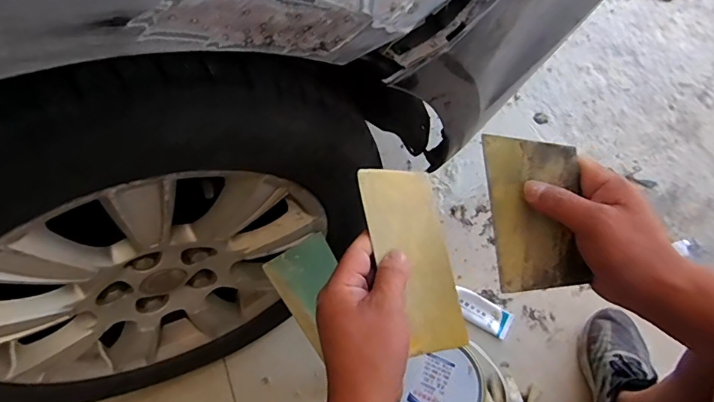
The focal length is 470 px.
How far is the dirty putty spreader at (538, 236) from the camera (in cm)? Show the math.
Edges: (520, 138), (540, 290)
True span ≈ 12.8 cm
Apparent span = √((540 - 520)² + (290 - 138)²) = 153 px
Distance from the camera = focal length × true span / apparent span = 470 × 12.8 / 153 = 39.3 cm
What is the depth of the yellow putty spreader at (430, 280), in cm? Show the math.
Edges: (389, 169), (435, 352)
True span ≈ 16.5 cm
Apparent span = √((435 - 389)² + (352 - 169)²) = 189 px
Distance from the camera = focal length × true span / apparent span = 470 × 16.5 / 189 = 41.0 cm
